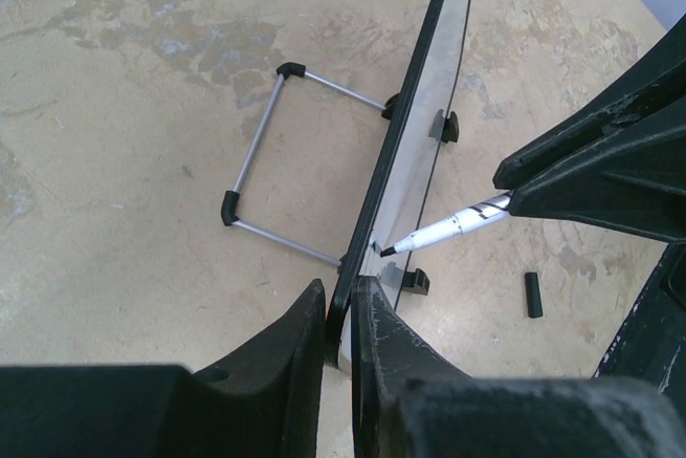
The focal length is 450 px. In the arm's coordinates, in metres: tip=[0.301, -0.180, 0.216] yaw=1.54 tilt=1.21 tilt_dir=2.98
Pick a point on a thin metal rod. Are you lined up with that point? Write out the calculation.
Thin metal rod: at (260, 232)
Going straight down, the gripper lands at: (268, 332)
Offset right in the image: about -0.012 m
Offset up in the image: about 0.073 m
Image right, in the arm's axes = (cos(yaw), sin(yaw)) = (cos(1.54), sin(1.54)) = (0.031, 1.000)
Image up, in the arm's axes = (-sin(yaw), cos(yaw)) = (-1.000, 0.031)
Move = offset right * image right + offset up * image up = -0.012 * (0.031, 1.000) + 0.073 * (-1.000, 0.031) = (-0.073, -0.010) m
Goal = tip + move = (0.301, -0.180) + (-0.073, -0.010) = (0.228, -0.190) m
Length of the move = sqrt((-0.073)^2 + (-0.010)^2) = 0.074 m
Lined up (within 0.02 m)? 0.074 >= 0.02, so no
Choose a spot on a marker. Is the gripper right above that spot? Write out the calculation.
Marker: at (482, 214)
Going straight down, the gripper lands at: (268, 332)
Offset right in the image: about 0.057 m
Offset up in the image: about 0.033 m
Image right, in the arm's axes = (cos(yaw), sin(yaw)) = (cos(1.54), sin(1.54)) = (0.031, 1.000)
Image up, in the arm's axes = (-sin(yaw), cos(yaw)) = (-1.000, 0.031)
Move = offset right * image right + offset up * image up = 0.057 * (0.031, 1.000) + 0.033 * (-1.000, 0.031) = (-0.031, 0.058) m
Goal = tip + move = (0.301, -0.180) + (-0.031, 0.058) = (0.270, -0.122) m
Length of the move = sqrt((-0.031)^2 + 0.058^2) = 0.066 m
Lined up (within 0.02 m)? 0.066 >= 0.02, so no
